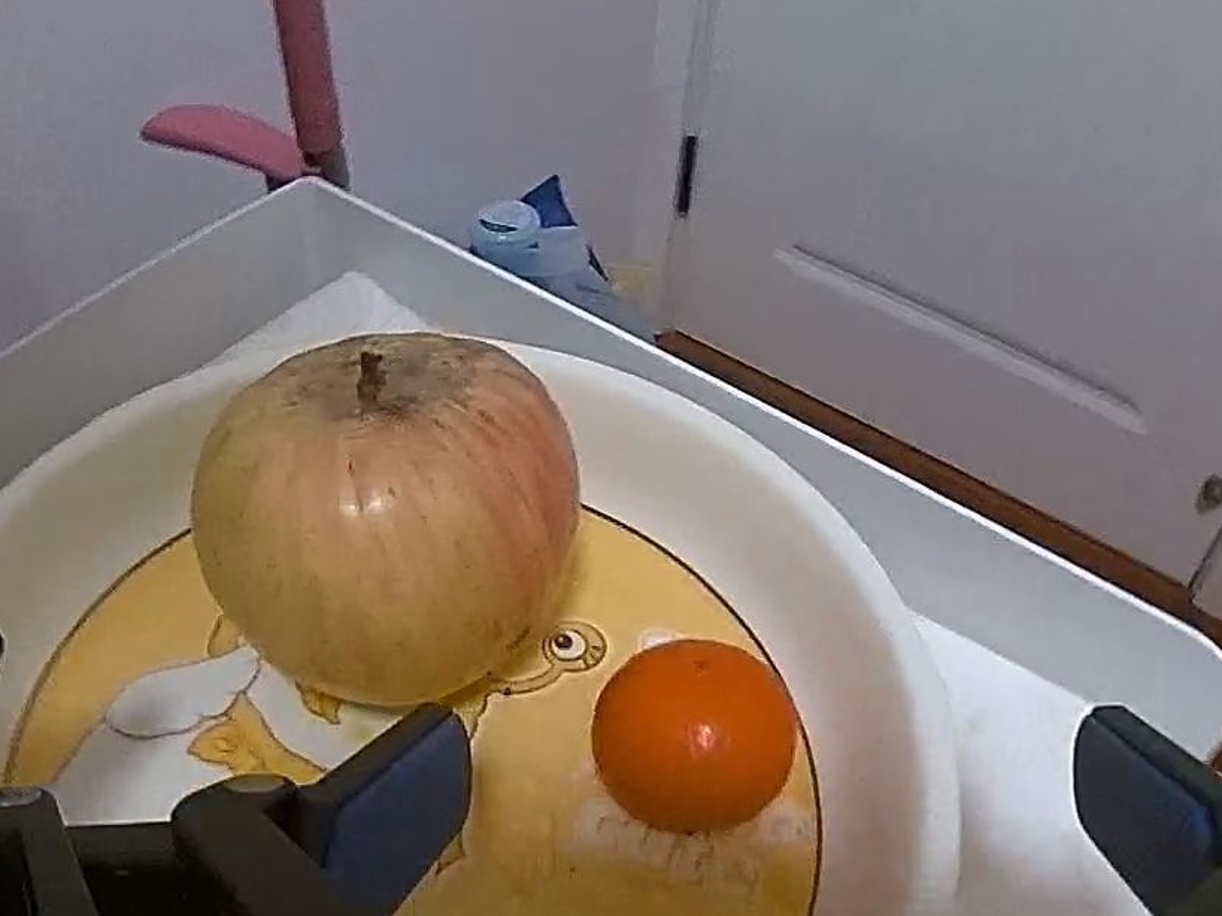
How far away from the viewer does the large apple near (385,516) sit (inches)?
Close to 6.6 inches.
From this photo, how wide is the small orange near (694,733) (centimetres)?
Around 3.7 centimetres, I'd say.
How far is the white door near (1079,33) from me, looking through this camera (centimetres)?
The depth is 98.0 centimetres.
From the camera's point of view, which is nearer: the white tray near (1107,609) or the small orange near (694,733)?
That would be the small orange.
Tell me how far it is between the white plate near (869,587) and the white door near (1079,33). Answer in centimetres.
approx 92.9 centimetres
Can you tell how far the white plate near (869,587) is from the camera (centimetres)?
Close to 21.2 centimetres.
